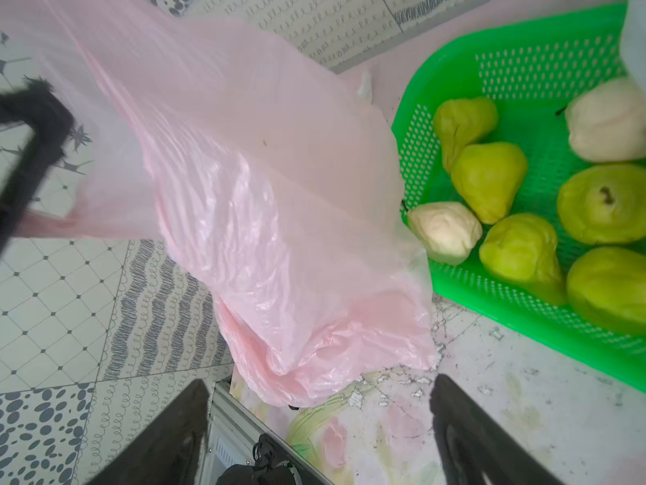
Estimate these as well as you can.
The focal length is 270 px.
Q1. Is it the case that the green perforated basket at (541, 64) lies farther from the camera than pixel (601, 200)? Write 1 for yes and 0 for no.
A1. 1

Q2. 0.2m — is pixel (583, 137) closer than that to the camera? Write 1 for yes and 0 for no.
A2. 0

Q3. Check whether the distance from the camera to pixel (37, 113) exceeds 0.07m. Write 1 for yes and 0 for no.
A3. 1

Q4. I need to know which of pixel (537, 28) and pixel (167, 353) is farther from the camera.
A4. Pixel (167, 353).

